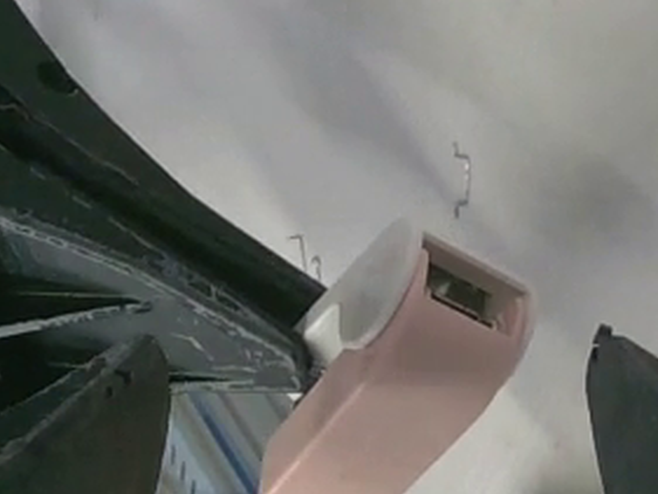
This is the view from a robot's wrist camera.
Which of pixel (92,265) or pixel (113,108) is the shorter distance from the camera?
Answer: pixel (92,265)
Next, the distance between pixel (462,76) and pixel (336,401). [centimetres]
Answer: approximately 10.2 cm
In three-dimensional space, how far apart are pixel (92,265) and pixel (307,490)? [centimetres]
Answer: approximately 6.3 cm
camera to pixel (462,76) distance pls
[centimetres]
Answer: approximately 22.6 cm
